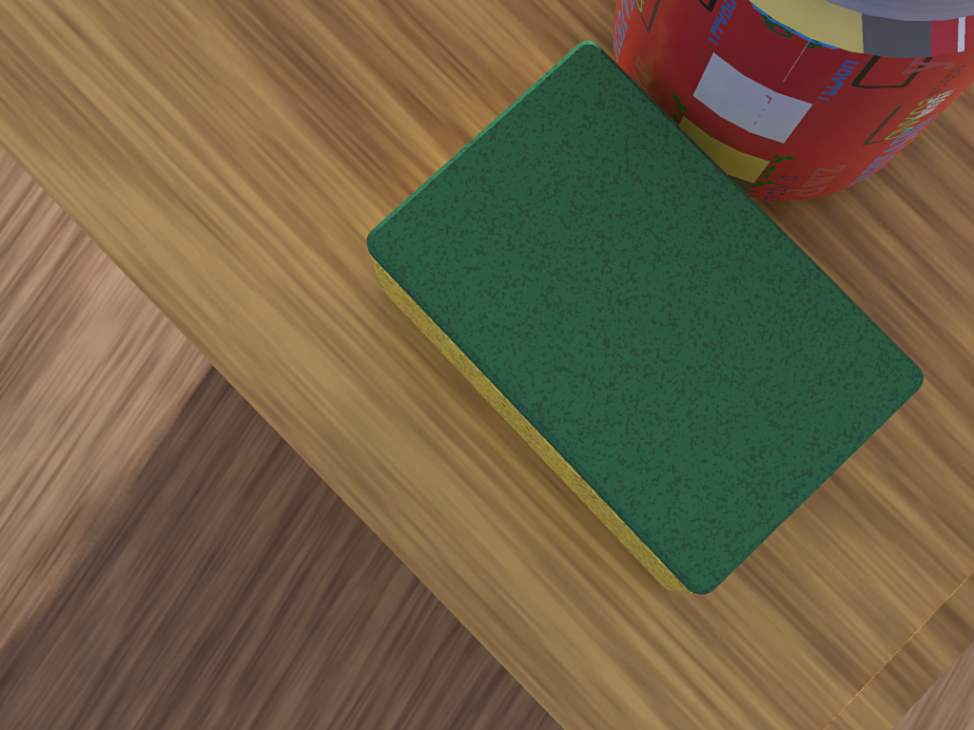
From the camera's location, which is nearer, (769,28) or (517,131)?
(769,28)

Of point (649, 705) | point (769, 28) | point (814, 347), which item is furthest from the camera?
point (649, 705)

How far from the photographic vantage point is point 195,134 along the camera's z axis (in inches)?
11.18

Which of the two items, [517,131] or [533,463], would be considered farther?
[533,463]

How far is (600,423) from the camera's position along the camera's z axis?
23.7 centimetres

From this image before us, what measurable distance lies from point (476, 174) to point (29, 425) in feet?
2.166

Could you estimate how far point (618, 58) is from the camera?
27.6 centimetres

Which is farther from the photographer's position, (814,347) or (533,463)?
(533,463)

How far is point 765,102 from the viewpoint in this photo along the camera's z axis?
0.745 feet

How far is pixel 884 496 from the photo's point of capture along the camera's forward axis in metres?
0.274

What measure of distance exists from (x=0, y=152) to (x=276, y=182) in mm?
645

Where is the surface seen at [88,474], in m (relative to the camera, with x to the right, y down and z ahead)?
(-0.250, 0.069, 0.829)

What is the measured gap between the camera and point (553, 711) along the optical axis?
26.7cm

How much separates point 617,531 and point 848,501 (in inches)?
2.03

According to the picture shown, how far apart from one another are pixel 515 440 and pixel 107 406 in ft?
2.009

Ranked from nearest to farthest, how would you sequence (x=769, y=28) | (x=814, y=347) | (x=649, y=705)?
(x=769, y=28), (x=814, y=347), (x=649, y=705)

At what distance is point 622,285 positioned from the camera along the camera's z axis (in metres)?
0.241

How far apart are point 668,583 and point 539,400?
48mm

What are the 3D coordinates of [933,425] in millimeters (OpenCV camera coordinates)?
(94, 13, 277)

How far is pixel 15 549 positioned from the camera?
82.2cm

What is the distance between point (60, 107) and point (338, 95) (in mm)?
60

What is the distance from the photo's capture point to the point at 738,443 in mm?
237

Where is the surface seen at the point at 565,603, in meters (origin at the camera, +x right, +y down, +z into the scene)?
(0.016, 0.049, 0.270)
